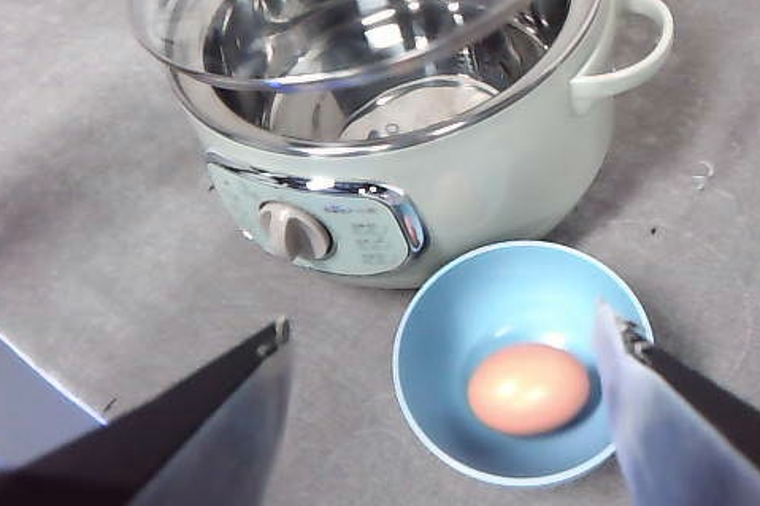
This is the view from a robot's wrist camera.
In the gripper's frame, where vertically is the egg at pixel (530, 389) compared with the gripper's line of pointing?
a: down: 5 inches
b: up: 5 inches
a: down: 5 inches
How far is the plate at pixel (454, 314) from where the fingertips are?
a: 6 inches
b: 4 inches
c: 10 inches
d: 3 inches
c: 10 inches
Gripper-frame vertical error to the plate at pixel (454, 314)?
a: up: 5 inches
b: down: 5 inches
b: down: 5 inches
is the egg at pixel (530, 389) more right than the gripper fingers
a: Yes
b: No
a: Yes
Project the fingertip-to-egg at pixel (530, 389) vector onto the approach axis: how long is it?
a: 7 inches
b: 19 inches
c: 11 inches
a: 7 inches
